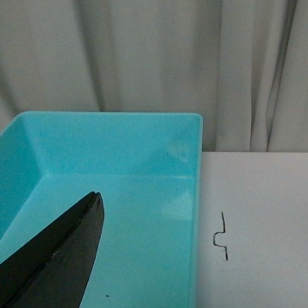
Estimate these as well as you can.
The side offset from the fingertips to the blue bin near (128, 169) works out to 4.6 inches to the left.
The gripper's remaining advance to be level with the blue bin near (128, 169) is 12.4 inches.
